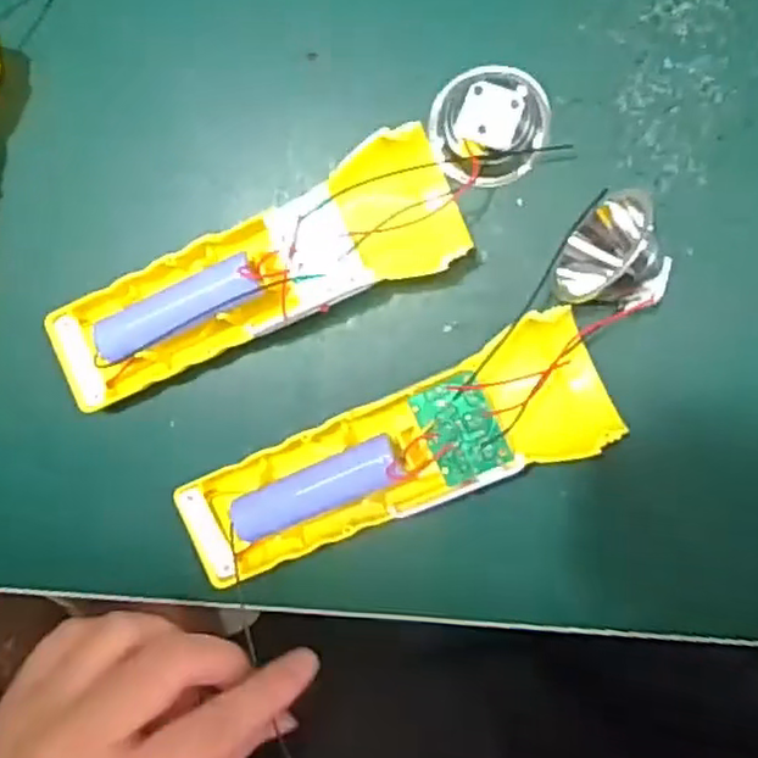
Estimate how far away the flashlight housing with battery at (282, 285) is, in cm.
30.7
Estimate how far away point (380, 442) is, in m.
0.289
